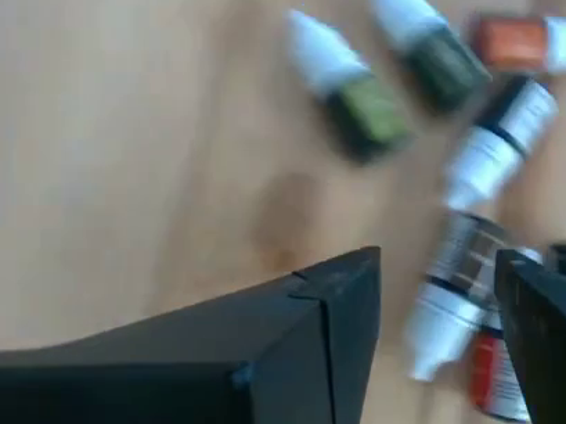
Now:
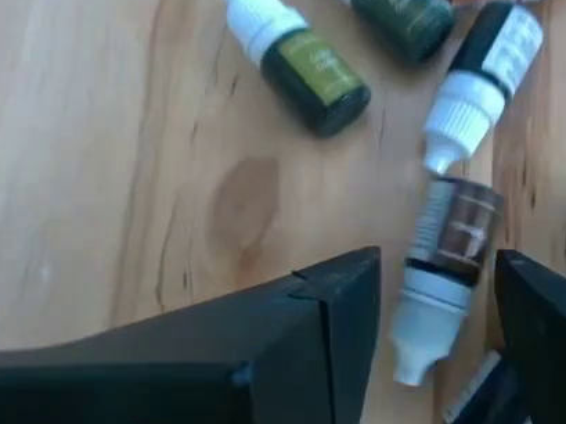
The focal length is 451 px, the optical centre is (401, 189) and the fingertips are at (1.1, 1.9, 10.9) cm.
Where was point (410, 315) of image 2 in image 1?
[427, 323]
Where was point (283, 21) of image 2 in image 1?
[350, 65]
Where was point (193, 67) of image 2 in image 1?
[248, 80]
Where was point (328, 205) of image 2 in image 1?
[357, 223]
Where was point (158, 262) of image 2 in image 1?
[202, 258]
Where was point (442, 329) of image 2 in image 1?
[452, 337]
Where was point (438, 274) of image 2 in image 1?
[454, 294]
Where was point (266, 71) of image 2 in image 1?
[326, 104]
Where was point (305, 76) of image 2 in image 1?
[361, 116]
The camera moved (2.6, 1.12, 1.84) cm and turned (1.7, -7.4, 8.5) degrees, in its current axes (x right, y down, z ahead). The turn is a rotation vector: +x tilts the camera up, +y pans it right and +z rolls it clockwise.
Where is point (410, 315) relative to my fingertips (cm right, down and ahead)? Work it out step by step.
Match in image 1: (427, 323)
Lens distortion: small
Without the rotation = (427, 323) rotated by (-1.7, 7.4, -8.5) degrees = (508, 330)
Parallax in x = 508 - 410 = 98 px
Pixels from centre = 508 - 401 = 107 px
Depth = (focal length * move right - pixels from centre * move ahead) / parallax = (451 * 2.6 - 107 * 1.84) / 98 = (1172.6 - 196.88) / 98 = 975.72 / 98 = 10.0 cm
Right of the camera = (x - centre x) * depth / focal length = (410 - 401) * 10.0 / 451 = 0.2 cm
Down from the camera = (y - centre y) * depth / focal length = (315 - 189) * 10.0 / 451 = 2.8 cm
From the fingertips = (right, down, depth) - fingertips = (0.2, 2.8, 10.0) - (1.1, 1.9, 10.9) = (-0.9, 0.9, -0.9) cm
Between the fingers? yes
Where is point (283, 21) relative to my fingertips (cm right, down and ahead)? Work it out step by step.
Match in image 1: (350, 65)
Lens distortion: small
Without the rotation = (350, 65) rotated by (-1.7, 7.4, -8.5) degrees = (392, 85)
Parallax in x = 392 - 283 = 109 px
Pixels from centre = 392 - 401 = -9 px
Depth = (focal length * move right - pixels from centre * move ahead) / parallax = (451 * 2.6 - (-9) * 1.84) / 109 = (1172.6 - (-16.56)) / 109 = 1189.16 / 109 = 10.9 cm
Right of the camera = (x - centre x) * depth / focal length = (283 - 401) * 10.9 / 451 = -2.9 cm
Down from the camera = (y - centre y) * depth / focal length = (21 - 189) * 10.9 / 451 = -4.1 cm
From the fingertips = (right, down, depth) - fingertips = (-2.9, -4.1, 10.9) - (1.1, 1.9, 10.9) = (-4.0, -6.0, 0.0) cm
Between the fingers? no
